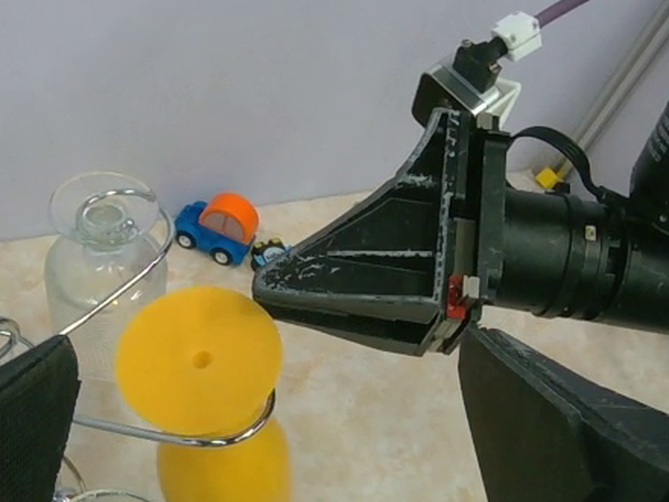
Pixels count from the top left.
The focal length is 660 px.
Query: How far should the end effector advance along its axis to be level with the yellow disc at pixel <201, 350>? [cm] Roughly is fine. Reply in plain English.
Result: Ignoring sideways offset, the yellow disc at pixel <201, 350> is ahead of the fingertips along the gripper's pointing direction by 8 cm.
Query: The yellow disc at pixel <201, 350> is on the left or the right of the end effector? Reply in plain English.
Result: To grasp the yellow disc at pixel <201, 350>, the jaws have to slide left.
